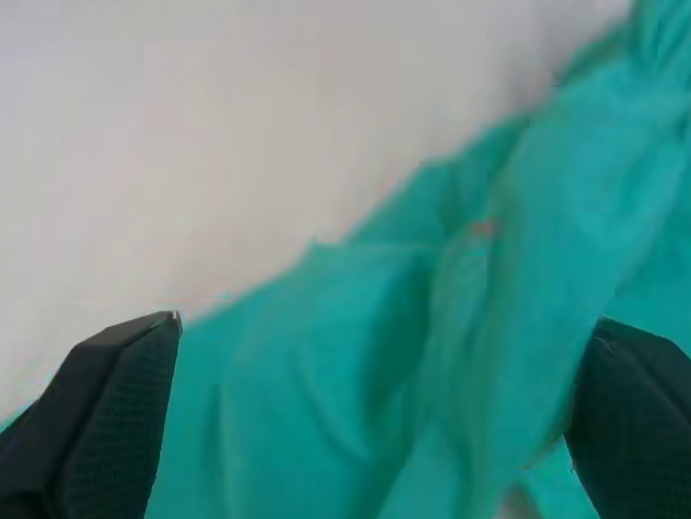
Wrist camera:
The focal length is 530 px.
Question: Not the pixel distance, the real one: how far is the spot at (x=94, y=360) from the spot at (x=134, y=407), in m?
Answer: 0.010 m.

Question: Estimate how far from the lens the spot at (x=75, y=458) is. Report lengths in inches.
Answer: 2.3 in.

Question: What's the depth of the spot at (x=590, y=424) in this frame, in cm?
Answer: 8.4 cm.

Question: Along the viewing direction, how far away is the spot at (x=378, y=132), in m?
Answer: 0.309 m.

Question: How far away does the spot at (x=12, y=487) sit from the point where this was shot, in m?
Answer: 0.055 m.

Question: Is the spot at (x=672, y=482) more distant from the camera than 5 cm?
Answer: Yes.

